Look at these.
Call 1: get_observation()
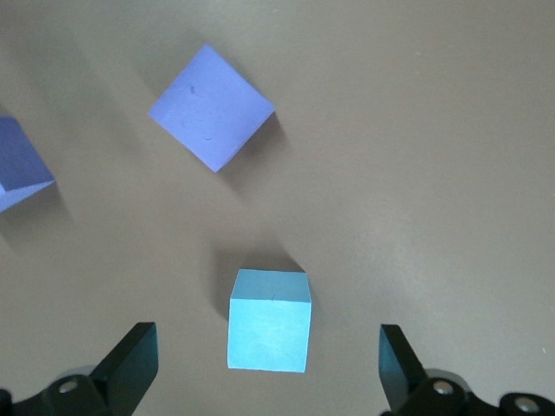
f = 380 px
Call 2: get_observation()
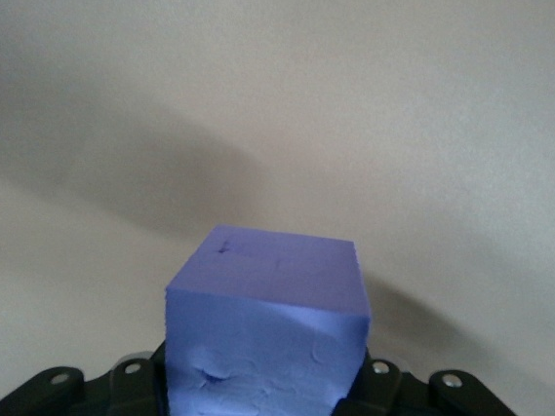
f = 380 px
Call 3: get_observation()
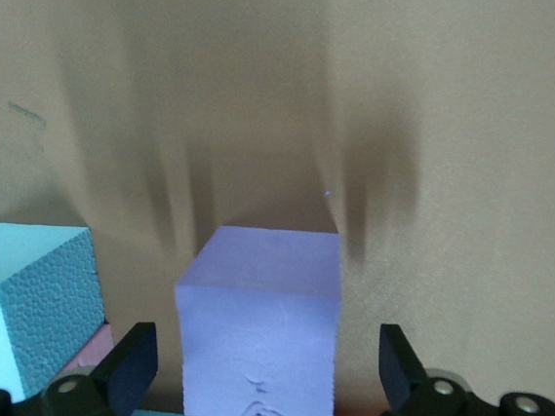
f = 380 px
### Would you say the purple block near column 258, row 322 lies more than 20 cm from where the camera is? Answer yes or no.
no

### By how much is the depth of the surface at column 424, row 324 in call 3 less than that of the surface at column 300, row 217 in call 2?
7.1 cm

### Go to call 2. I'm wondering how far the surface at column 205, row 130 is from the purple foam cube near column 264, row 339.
approx. 16.6 cm

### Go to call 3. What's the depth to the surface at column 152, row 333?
approx. 15.0 cm

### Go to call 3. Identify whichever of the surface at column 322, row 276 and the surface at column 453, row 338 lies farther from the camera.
the surface at column 453, row 338

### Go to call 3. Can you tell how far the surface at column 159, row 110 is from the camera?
approx. 17.5 cm

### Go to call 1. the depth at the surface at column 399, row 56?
approx. 29.7 cm

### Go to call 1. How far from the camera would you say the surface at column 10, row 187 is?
approx. 26.9 cm

